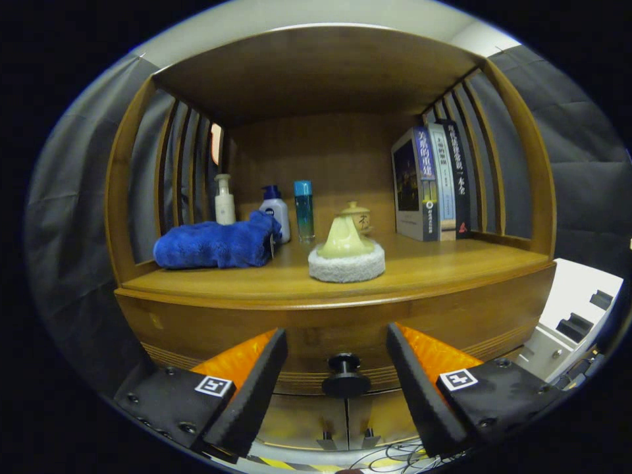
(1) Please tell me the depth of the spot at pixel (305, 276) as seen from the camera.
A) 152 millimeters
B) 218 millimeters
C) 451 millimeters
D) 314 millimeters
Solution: B) 218 millimeters
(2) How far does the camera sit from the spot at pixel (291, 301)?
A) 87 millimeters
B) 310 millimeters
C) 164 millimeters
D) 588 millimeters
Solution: C) 164 millimeters
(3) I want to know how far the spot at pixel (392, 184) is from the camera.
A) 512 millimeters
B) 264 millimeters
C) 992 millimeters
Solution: A) 512 millimeters
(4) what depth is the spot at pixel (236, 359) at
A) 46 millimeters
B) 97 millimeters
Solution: B) 97 millimeters
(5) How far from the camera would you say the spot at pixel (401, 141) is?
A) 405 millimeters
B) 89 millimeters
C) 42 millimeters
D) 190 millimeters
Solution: A) 405 millimeters
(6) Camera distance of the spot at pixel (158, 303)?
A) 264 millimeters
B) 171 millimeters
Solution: B) 171 millimeters
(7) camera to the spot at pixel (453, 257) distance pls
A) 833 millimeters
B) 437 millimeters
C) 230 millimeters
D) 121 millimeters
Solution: C) 230 millimeters
